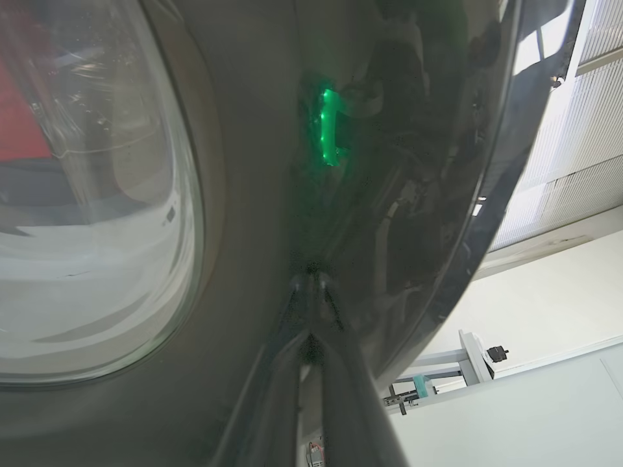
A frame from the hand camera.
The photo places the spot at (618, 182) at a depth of 1.70m.
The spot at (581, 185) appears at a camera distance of 1.71m.
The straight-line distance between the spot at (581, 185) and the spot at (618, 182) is 0.23m.
